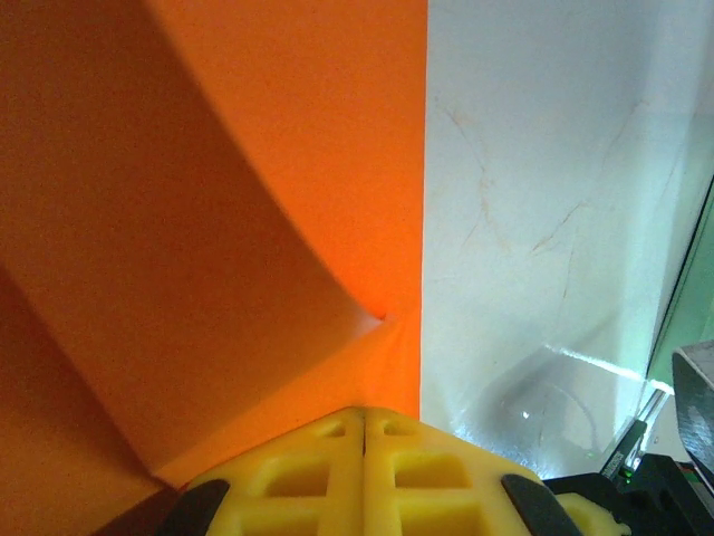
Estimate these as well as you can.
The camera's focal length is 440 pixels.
Tell which is farther away: the orange sheet at (223, 223) or the spot at (542, 45).
The spot at (542, 45)
Is it the spot at (531, 386) or the spot at (402, 139) that's farther from the camera?
The spot at (531, 386)
nearer the camera? the spot at (519, 204) or the spot at (595, 484)
The spot at (519, 204)
What distance is the spot at (548, 326) from the camera at? Measure in inches.
6.5 in
How far from the camera would you say the spot at (411, 463) is? Measure in inches.
2.8 in
What's the straight distance from the orange sheet at (223, 223) over to the spot at (402, 139)? Measure in inches.
1.5 in
